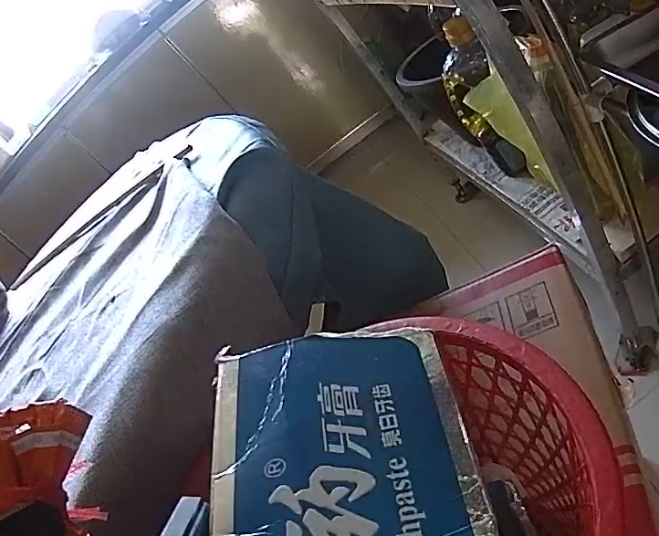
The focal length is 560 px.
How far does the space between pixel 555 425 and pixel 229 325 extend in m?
0.191

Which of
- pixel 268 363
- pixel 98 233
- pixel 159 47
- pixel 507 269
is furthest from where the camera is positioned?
pixel 159 47

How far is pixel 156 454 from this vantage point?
281 mm

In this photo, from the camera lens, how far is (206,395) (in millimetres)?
305

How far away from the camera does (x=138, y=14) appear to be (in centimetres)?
168.3

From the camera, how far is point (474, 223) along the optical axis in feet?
4.008

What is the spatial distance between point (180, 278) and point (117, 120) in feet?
4.957

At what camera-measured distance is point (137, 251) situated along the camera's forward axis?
0.480m

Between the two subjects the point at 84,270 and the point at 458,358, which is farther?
the point at 84,270

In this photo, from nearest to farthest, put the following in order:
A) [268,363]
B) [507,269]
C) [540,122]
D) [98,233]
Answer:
[268,363] < [507,269] < [540,122] < [98,233]

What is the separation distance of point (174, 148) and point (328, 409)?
0.615 m

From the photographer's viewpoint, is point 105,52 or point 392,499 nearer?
point 392,499

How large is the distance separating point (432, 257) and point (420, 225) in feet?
2.468

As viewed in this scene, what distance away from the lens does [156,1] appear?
1867 mm

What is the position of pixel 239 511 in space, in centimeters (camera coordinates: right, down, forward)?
(-1.8, 4.7, 10.1)

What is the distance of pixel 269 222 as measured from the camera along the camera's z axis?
1.298 ft

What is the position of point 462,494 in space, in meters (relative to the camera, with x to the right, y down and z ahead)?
(0.025, 0.042, 0.097)

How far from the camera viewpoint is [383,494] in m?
0.098

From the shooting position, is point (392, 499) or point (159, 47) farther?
point (159, 47)

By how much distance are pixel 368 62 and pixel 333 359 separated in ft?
3.676

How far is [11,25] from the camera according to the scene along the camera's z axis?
1.908 meters

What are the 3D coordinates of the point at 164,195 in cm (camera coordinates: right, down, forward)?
(-15.6, -7.2, 51.7)

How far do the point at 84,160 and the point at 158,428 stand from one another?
1.631 metres
